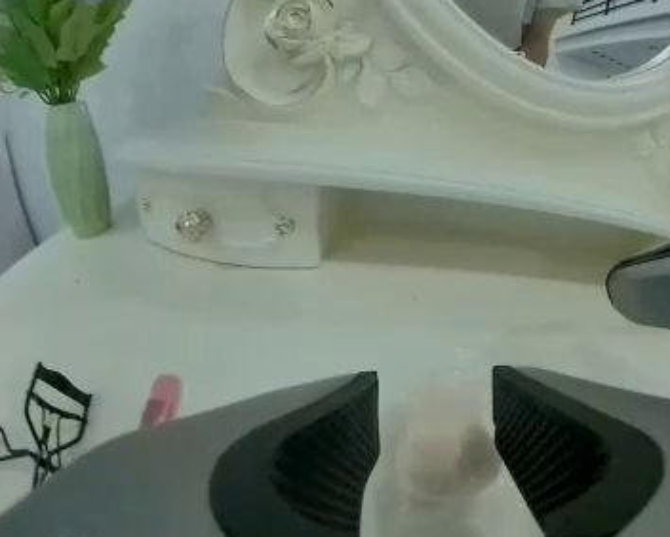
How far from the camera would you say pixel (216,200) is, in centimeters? 20.7
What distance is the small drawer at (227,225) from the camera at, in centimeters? 21.8
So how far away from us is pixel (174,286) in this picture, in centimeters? 21.9
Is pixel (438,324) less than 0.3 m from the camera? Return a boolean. True
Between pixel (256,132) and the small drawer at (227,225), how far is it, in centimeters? 13.0
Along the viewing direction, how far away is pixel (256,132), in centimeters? 29.0
